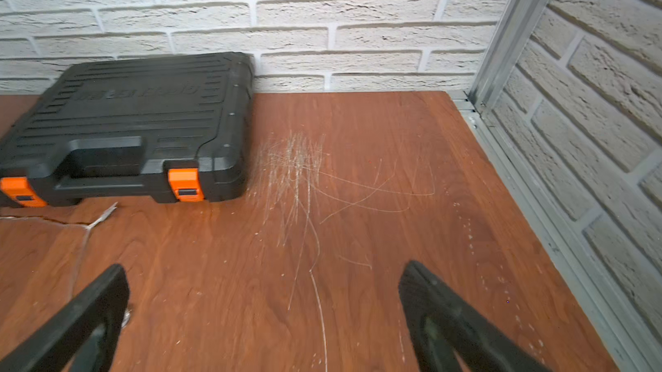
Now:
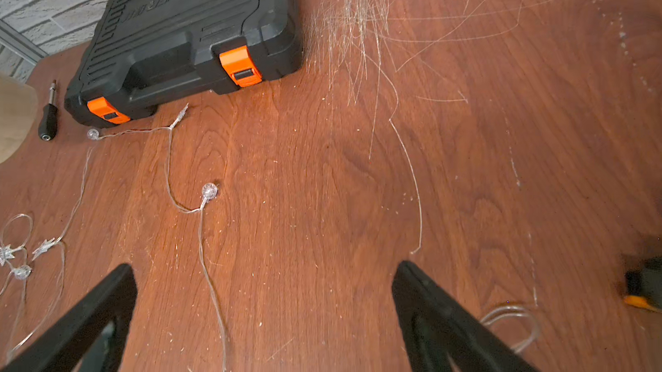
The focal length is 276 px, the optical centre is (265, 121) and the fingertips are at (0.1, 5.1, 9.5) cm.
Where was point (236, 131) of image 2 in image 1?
[164, 248]
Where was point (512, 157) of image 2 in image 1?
[400, 331]
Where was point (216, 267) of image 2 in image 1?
out of view
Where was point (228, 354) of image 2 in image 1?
out of view
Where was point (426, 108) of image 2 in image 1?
[340, 266]
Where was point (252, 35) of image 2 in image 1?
[205, 163]
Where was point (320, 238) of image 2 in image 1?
out of view
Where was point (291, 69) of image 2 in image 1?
[232, 196]
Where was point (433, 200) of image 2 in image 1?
[338, 366]
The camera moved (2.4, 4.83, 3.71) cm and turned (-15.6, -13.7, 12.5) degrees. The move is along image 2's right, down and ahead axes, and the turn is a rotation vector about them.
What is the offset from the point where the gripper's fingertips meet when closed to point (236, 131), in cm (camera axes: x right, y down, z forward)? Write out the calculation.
In image 1: (164, 248)
Lens distortion: small, but non-square pixels can throw off triangulation
Depth by eye ≈ 34.3 cm
Right of the camera ≈ -3.7 cm
Down from the camera ≈ 1.1 cm
Offset = (right, down, depth) - fingertips = (-3.7, 1.1, 34.3) - (0.1, 5.1, 9.5) = (-3.8, -4.0, 24.8) cm
Between the fingers? no
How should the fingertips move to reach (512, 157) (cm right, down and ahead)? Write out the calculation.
In image 1: (400, 331)
Lens distortion: small, but non-square pixels can throw off triangulation
Depth by eye ≈ 21.3 cm
Right of the camera ≈ 19.1 cm
Down from the camera ≈ 2.6 cm
Offset = (right, down, depth) - fingertips = (19.1, 2.6, 21.3) - (0.1, 5.1, 9.5) = (19.0, -2.5, 11.8) cm
Between the fingers? no
